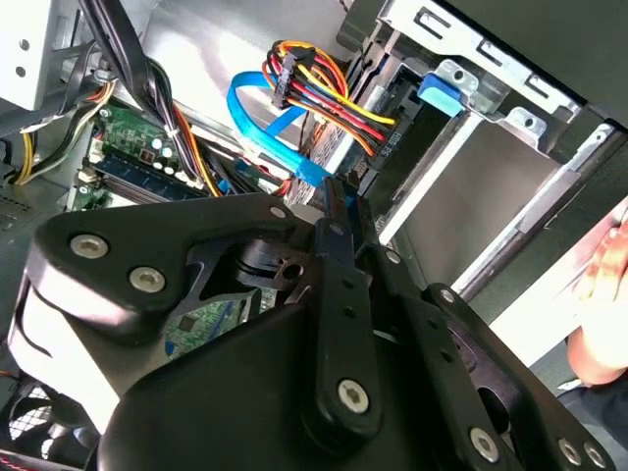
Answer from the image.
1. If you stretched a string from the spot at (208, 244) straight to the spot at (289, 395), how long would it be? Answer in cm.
~4.1 cm
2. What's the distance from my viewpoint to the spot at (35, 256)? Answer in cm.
~6.7 cm
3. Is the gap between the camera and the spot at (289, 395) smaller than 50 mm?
no
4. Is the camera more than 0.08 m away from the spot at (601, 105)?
yes
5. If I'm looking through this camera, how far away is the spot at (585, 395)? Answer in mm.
~649 mm
